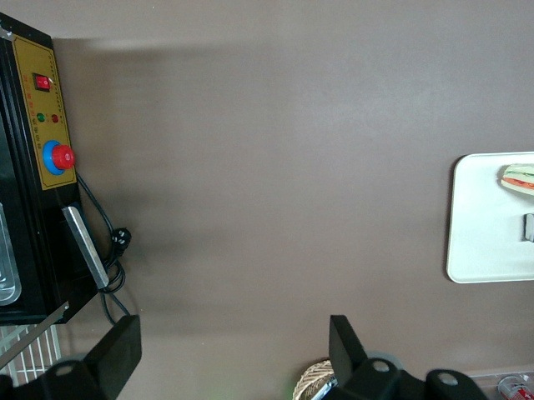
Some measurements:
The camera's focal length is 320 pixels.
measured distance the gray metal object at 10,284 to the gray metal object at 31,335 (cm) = 8.5
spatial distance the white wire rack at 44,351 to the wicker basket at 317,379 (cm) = 55.5
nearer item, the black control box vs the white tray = black control box
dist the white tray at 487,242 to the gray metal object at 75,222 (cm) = 75.2
